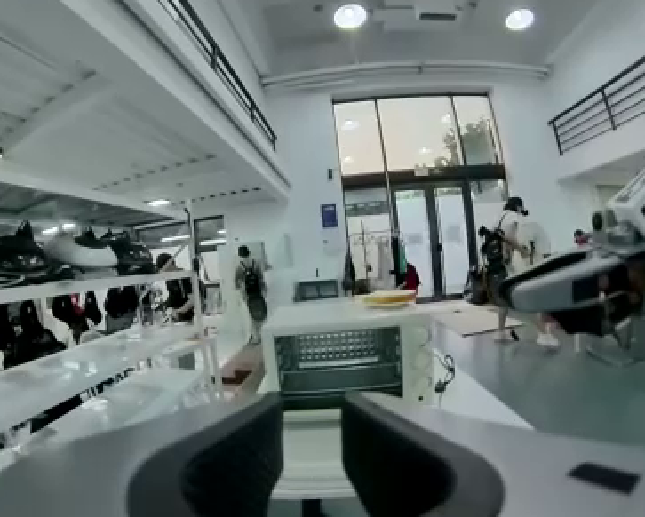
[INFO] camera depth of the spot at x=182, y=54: 1.46 meters
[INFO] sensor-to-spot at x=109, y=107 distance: 1.71 meters
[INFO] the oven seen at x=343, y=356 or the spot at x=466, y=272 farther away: the spot at x=466, y=272
